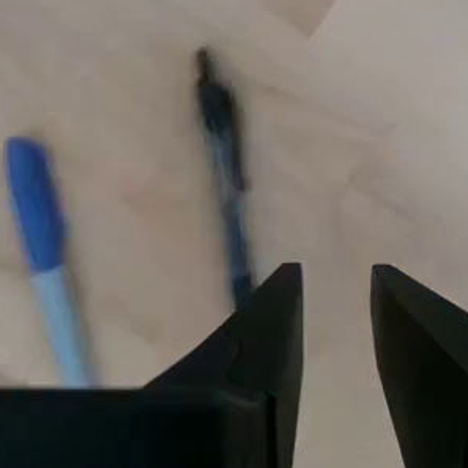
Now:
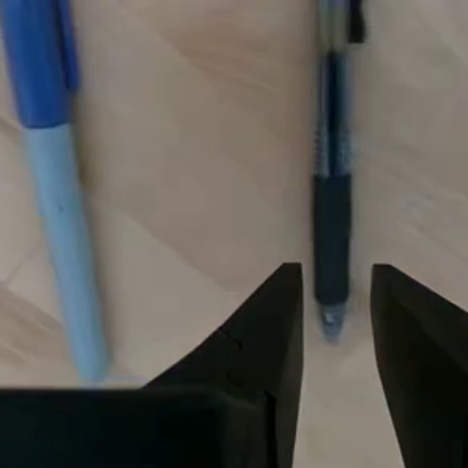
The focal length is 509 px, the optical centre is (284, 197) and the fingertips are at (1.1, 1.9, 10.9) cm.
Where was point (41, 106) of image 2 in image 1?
[46, 257]
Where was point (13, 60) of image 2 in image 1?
[25, 231]
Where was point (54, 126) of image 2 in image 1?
[53, 267]
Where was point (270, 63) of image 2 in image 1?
[191, 211]
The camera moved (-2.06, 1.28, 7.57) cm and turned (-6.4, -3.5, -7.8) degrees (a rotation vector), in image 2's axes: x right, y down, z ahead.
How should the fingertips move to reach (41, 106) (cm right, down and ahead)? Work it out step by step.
In image 1: (46, 257)
Lens distortion: small
Corrected for the turn = (46, 257) rotated by (6.4, 3.5, 7.8) degrees = (82, 169)
Disparity in y = 169 - 106 = 63 px
Pixels from centre = 169 - 197 = -28 px
Depth = (focal length · move down - pixels from centre · move ahead) / disparity = (509 · 1.28 - (-28) · 7.57) / 63 = (651.52 - (-211.96)) / 63 = 863.48 / 63 = 13.7 cm
Right of the camera = (x - centre x) · depth / focal length = (41 - 284) · 13.7 / 509 = -6.5 cm
Down from the camera = (y - centre y) · depth / focal length = (106 - 197) · 13.7 / 509 = -2.4 cm
From the fingertips = (right, down, depth) - fingertips = (-6.5, -2.4, 13.7) - (1.1, 1.9, 10.9) = (-7.6, -4.3, 2.8) cm
Is that point where the fingertips would close? no
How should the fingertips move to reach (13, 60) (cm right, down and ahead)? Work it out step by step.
In image 1: (25, 231)
Lens distortion: small
Corrected for the turn = (25, 231) rotated by (6.4, 3.5, 7.8) degrees = (64, 142)
Disparity in y = 142 - 60 = 82 px
Pixels from centre = 142 - 197 = -55 px
Depth = (focal length · move down - pixels from centre · move ahead) / disparity = (509 · 1.28 - (-55) · 7.57) / 82 = (651.52 - (-416.35)) / 82 = 1067.87 / 82 = 13.0 cm
Right of the camera = (x - centre x) · depth / focal length = (13 - 284) · 13.0 / 509 = -6.9 cm
Down from the camera = (y - centre y) · depth / focal length = (60 - 197) · 13.0 / 509 = -3.5 cm
From the fingertips = (right, down, depth) - fingertips = (-6.9, -3.5, 13.0) - (1.1, 1.9, 10.9) = (-8.0, -5.4, 2.1) cm
Is that point where the fingertips would close? no
